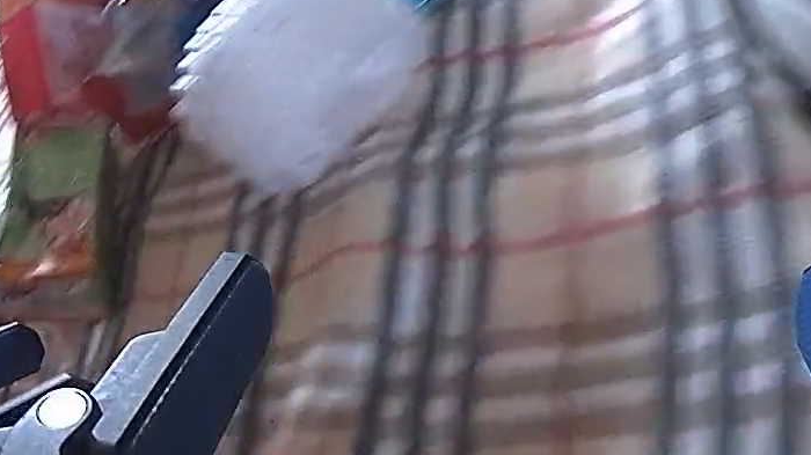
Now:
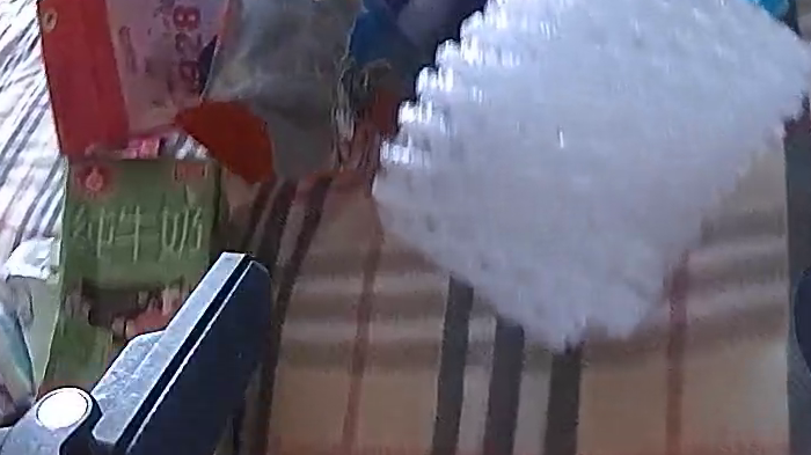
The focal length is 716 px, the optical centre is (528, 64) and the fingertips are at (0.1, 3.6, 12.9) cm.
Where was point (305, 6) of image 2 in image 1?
[148, 19]
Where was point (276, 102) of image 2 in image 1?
[135, 77]
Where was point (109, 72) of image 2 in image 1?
[39, 71]
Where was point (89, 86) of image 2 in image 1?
[27, 77]
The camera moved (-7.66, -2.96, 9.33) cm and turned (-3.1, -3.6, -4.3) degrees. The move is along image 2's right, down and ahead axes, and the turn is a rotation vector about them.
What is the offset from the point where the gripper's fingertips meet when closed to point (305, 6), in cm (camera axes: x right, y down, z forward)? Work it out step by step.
Match in image 1: (148, 19)
Lens distortion: too large to triangulate
Depth by eye ≈ 16.0 cm
Right of the camera ≈ -5.2 cm
Down from the camera ≈ -1.4 cm
Offset = (right, down, depth) - fingertips = (-5.2, -1.4, 16.0) - (0.1, 3.6, 12.9) = (-5.3, -5.0, 3.1) cm
Would the fingertips close on that exact spot? no
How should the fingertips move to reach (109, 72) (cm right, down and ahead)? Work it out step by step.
Match in image 1: (39, 71)
Lens distortion: too large to triangulate
Depth by eye ≈ 16.9 cm
Right of the camera ≈ -11.3 cm
Down from the camera ≈ 0.2 cm
Offset = (right, down, depth) - fingertips = (-11.3, 0.2, 16.9) - (0.1, 3.6, 12.9) = (-11.4, -3.4, 4.0) cm
Would the fingertips close on that exact spot? no
